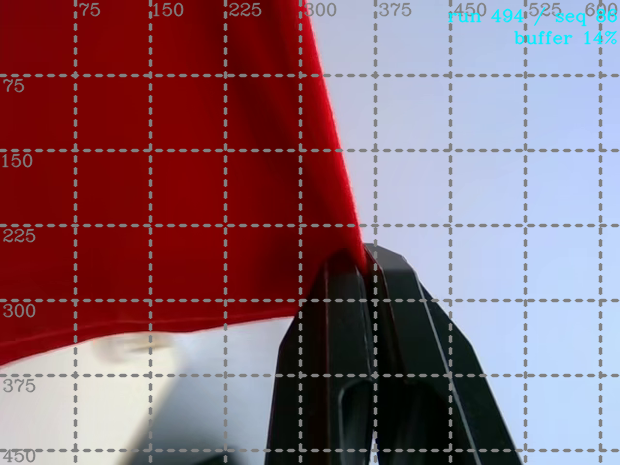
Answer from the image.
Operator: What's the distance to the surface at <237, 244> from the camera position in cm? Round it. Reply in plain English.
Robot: I'd estimate 10 centimetres.
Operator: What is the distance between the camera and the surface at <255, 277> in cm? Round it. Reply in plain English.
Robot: It's about 10 centimetres away.
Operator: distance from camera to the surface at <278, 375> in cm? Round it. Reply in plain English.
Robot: I'd say 6 centimetres.
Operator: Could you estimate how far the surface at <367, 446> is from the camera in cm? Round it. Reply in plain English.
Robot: The camera is 6 centimetres from the surface at <367, 446>.
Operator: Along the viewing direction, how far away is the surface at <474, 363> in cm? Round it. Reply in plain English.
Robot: Looks like 6 centimetres.
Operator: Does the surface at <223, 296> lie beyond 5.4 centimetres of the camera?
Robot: Yes.
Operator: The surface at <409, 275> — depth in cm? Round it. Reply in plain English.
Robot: The depth is 7 centimetres.
